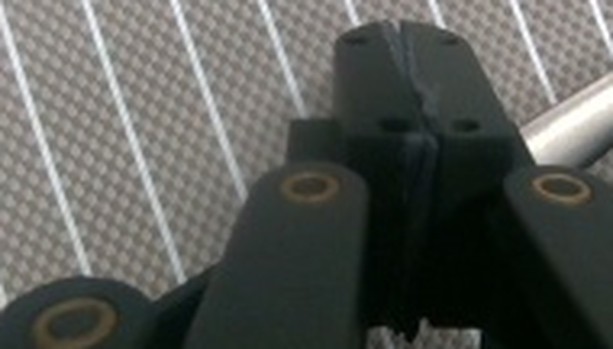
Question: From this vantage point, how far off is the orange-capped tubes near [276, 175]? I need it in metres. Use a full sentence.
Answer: I don't see the orange-capped tubes anywhere in the frame.

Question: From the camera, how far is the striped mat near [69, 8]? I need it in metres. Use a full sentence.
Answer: The photo places the striped mat near [69, 8] at a depth of 0.110 m.

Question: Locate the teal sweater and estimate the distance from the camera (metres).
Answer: I don't see any teal sweater in this image.

